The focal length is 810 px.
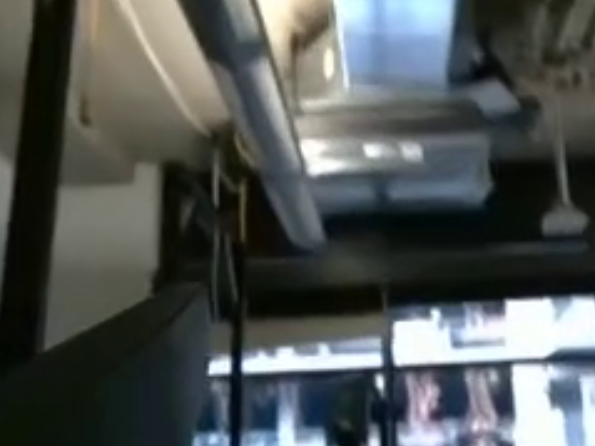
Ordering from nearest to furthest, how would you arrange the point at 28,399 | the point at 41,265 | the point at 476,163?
the point at 28,399 → the point at 41,265 → the point at 476,163

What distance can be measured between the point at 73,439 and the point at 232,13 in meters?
2.453

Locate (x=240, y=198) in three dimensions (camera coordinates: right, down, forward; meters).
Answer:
(-0.303, -0.143, 4.655)

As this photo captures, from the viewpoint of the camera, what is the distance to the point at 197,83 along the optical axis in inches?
160.64

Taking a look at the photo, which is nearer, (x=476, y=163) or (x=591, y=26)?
(x=591, y=26)

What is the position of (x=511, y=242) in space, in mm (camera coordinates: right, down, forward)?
(1223, 114, 4531)

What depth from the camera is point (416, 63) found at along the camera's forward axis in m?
3.100

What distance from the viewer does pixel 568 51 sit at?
3.534 m

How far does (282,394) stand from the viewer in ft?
15.154

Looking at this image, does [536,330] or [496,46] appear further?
[536,330]

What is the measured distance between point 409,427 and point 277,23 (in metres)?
2.278

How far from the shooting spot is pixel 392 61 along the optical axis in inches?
121.98

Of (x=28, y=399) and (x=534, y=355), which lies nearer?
(x=28, y=399)

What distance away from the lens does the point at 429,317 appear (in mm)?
4571

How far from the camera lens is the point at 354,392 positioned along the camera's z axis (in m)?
4.553

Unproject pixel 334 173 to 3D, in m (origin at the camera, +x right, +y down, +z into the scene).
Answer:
(0.201, -0.255, 4.166)

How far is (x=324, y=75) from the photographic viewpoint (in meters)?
3.585

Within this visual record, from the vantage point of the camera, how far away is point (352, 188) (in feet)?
14.960

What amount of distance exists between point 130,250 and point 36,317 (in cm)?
370.0

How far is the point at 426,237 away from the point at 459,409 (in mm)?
974

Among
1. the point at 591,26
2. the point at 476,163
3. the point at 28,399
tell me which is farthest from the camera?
the point at 476,163

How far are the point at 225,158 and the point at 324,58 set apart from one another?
1133 mm
